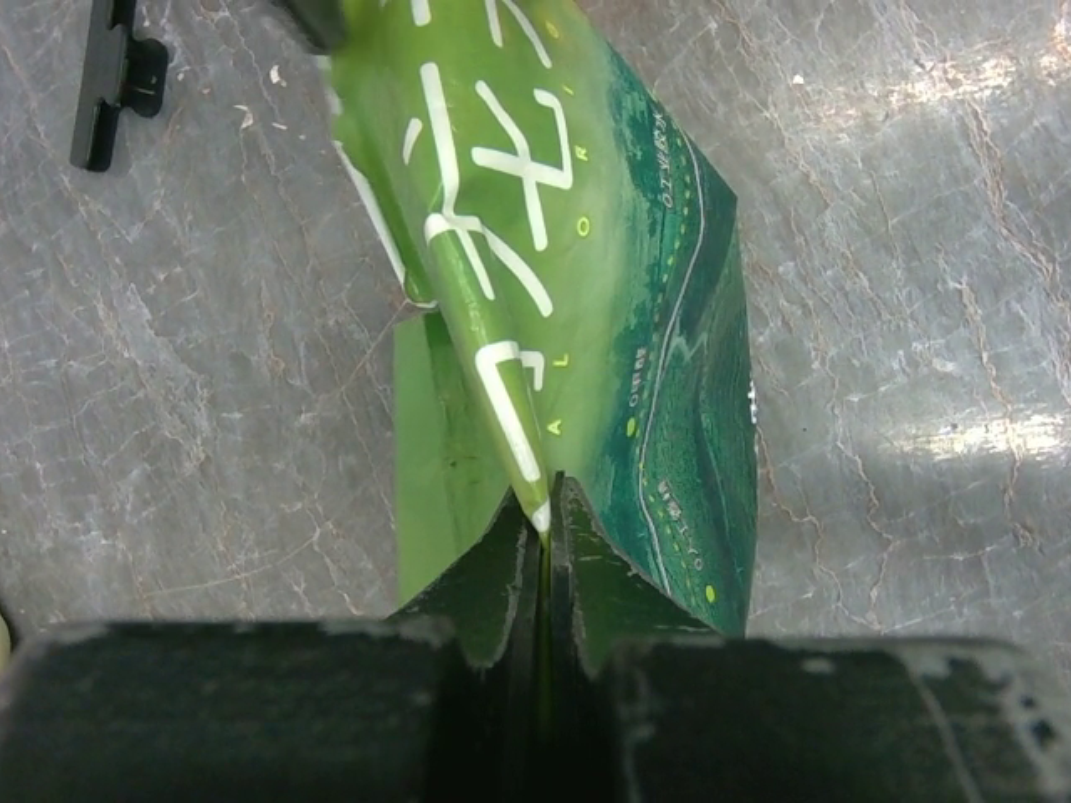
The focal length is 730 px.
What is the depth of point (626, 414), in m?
0.169
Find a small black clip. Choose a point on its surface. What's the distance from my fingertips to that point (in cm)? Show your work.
Where the fingertips would meet: at (548, 494), depth: about 14.9 cm
Small black clip: at (124, 62), depth: about 33.3 cm
Forward = object depth - fingertip depth = 33.3 - 14.9 = 18.4 cm
Right of the fingertips: about -20.0 cm
Down from the fingertips: about -17.7 cm
Straight-line distance = sqrt(forward^2 + right^2 + down^2) = sqrt(18.4^2 + (-20.0)^2 + (-17.7)^2) = 32.4 cm
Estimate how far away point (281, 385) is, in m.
0.354
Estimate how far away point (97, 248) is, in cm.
36.9
